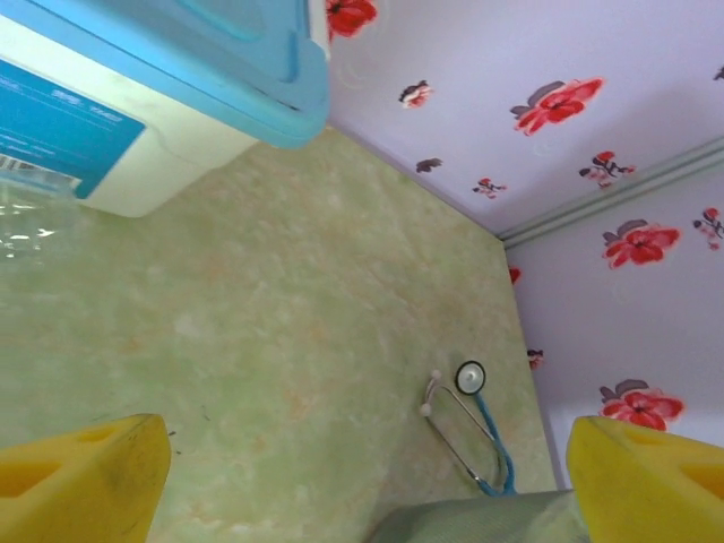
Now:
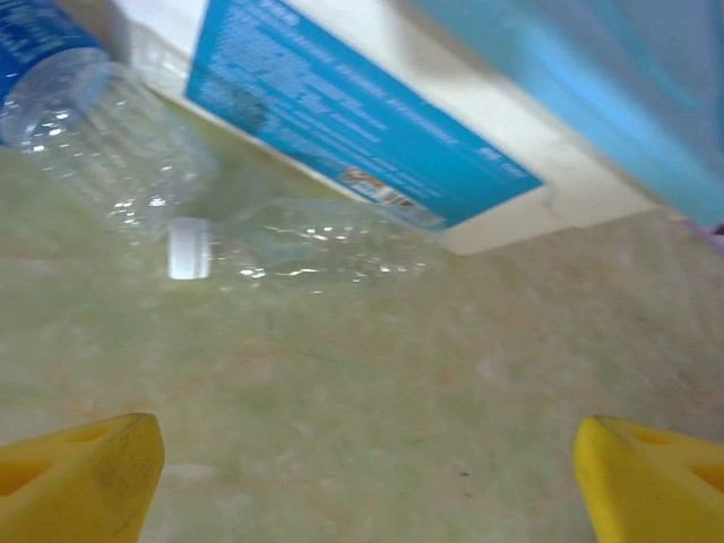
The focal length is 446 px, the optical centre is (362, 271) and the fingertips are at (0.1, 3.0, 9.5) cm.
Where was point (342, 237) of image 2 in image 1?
out of view
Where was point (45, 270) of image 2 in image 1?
out of view
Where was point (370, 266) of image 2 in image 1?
[3, 243]
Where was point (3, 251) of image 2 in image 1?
out of view
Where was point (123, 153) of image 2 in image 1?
out of view
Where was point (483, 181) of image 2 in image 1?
[84, 129]
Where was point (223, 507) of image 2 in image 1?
out of view
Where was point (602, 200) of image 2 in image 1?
[207, 137]
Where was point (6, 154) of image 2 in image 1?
out of view
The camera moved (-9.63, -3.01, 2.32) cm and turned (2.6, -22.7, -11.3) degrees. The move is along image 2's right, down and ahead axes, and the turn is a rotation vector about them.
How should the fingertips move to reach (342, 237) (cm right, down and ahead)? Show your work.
Match in image 1: out of view, so can't triangulate
Estimated depth: about 30.1 cm
Right of the camera = (x - centre x) * depth / focal length = (342 - 362) * 30.1 / 446 = -1.3 cm
Down from the camera = (y - centre y) * depth / focal length = (237 - 271) * 30.1 / 446 = -2.3 cm
Offset = (right, down, depth) - fingertips = (-1.3, -2.3, 30.1) - (0.1, 3.0, 9.5) = (-1.4, -5.3, 20.6) cm
Between the fingers? no
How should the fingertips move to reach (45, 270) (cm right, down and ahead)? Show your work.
Match in image 1: out of view, so can't triangulate
Estimated depth: about 21.2 cm
Right of the camera = (x - centre x) * depth / focal length = (45 - 362) * 21.2 / 446 = -15.1 cm
Down from the camera = (y - centre y) * depth / focal length = (270 - 271) * 21.2 / 446 = 0.0 cm
Offset = (right, down, depth) - fingertips = (-15.1, 0.0, 21.2) - (0.1, 3.0, 9.5) = (-15.2, -3.0, 11.7) cm
Between the fingers? no
